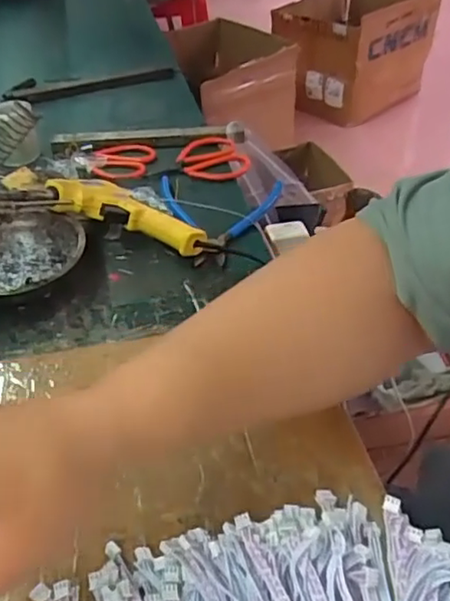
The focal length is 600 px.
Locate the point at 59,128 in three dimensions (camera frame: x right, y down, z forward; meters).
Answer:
(-0.221, -0.230, 0.770)

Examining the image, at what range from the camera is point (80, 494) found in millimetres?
258

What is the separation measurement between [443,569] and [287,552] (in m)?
0.083

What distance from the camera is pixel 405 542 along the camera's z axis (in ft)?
1.218

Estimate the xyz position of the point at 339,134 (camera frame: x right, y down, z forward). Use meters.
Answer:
(0.433, -0.627, 2.255)

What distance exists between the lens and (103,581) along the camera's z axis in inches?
13.55

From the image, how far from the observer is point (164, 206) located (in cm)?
60.0

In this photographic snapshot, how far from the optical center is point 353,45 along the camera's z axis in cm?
203.5

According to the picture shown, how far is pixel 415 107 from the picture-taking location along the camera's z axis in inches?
95.09

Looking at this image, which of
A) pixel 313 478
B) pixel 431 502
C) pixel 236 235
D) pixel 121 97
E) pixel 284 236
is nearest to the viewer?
pixel 313 478

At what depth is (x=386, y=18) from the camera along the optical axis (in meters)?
1.932

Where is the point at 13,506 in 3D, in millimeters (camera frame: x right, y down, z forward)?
(-84, 81, 243)

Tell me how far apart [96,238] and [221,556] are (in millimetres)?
325

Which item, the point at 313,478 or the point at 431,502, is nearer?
the point at 313,478

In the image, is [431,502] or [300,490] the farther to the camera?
[431,502]

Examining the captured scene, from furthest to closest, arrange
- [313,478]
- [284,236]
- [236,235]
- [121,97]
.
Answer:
[121,97]
[284,236]
[236,235]
[313,478]

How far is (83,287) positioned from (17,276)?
0.060 meters

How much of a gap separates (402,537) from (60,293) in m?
0.324

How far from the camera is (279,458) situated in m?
0.422

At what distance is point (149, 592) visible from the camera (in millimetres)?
350

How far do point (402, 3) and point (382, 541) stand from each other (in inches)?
78.30

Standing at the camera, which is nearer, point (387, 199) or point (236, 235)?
point (387, 199)

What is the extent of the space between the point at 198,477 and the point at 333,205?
0.980 meters
